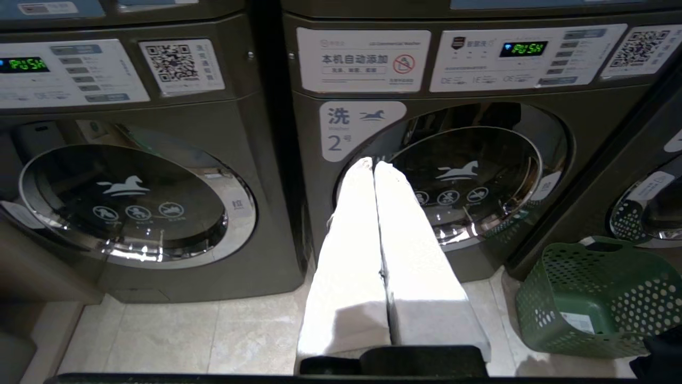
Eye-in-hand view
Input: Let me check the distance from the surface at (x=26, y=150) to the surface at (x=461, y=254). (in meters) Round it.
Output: about 1.07 m
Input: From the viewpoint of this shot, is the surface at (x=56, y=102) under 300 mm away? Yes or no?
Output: no
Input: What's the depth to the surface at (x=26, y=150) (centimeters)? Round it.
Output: about 64 cm
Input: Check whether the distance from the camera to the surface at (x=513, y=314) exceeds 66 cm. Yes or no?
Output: yes
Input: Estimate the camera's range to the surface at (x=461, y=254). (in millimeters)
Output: about 1076 mm
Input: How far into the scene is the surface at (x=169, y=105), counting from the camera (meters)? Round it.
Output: about 0.58 m
